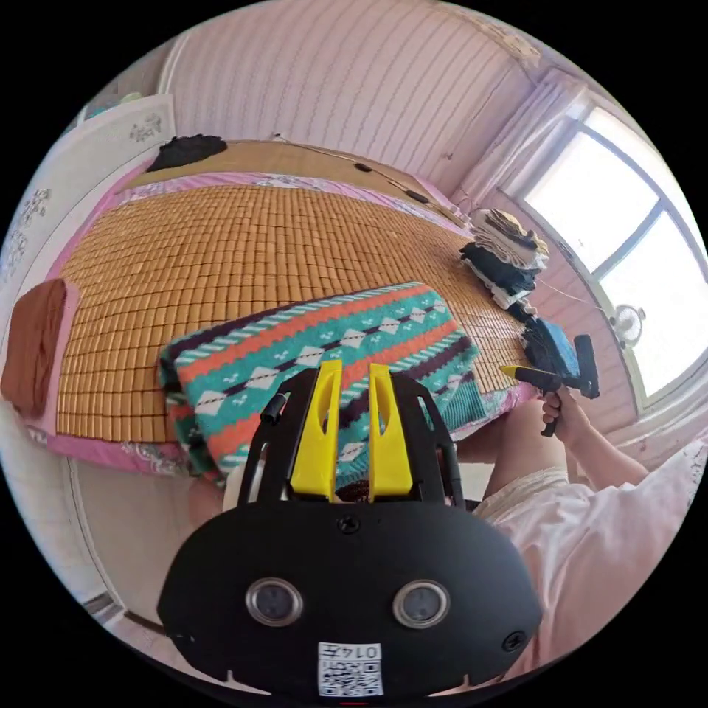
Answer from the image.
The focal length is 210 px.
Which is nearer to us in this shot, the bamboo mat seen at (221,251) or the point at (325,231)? the bamboo mat seen at (221,251)
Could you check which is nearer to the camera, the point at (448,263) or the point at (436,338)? the point at (436,338)
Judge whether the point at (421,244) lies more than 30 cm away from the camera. yes
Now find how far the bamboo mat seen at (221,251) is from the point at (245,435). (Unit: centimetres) ~41.8 cm
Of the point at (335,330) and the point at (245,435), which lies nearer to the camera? the point at (245,435)
